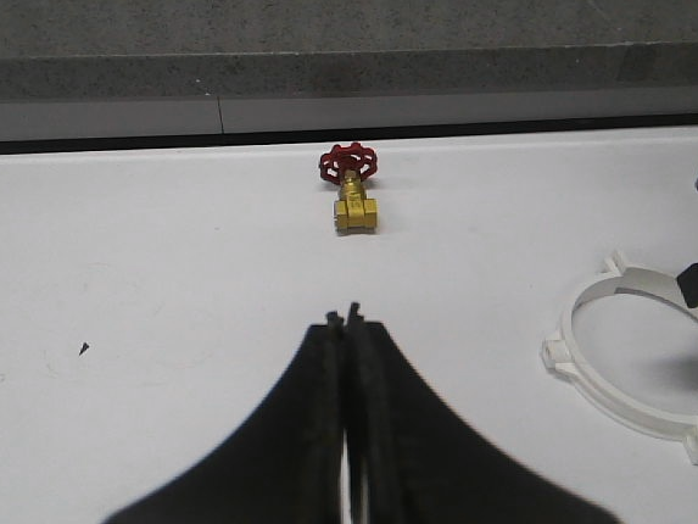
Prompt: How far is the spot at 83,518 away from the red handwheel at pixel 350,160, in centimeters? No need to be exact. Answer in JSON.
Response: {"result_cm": 32}

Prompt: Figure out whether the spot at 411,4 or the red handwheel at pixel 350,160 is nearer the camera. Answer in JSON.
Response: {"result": "red handwheel at pixel 350,160"}

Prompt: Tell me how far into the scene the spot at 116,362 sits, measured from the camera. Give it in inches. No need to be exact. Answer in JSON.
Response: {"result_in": 16}

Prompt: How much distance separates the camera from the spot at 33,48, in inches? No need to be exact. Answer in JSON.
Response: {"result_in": 20}

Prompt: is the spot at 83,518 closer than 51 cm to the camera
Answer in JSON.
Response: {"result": true}

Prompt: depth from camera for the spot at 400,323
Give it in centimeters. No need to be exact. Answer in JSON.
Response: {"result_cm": 43}

